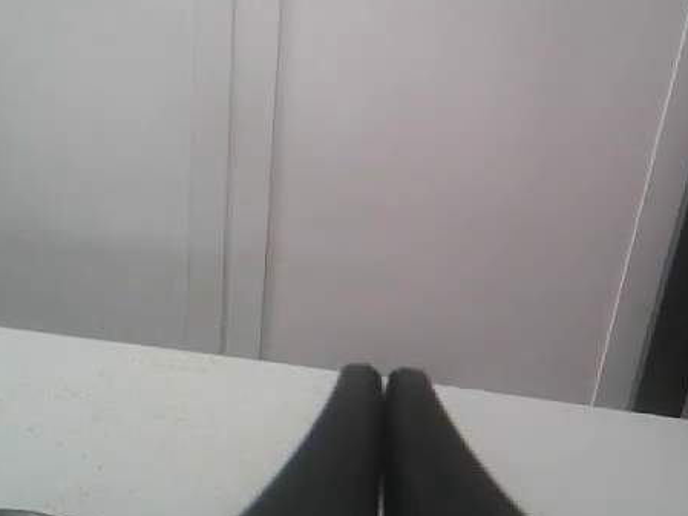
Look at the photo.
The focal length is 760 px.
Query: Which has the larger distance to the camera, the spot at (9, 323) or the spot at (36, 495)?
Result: spot at (9, 323)
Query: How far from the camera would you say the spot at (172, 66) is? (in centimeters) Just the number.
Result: 103.8
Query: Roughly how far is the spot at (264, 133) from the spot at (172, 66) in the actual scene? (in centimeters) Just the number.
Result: 15.3
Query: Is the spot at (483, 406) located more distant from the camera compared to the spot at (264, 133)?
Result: No.
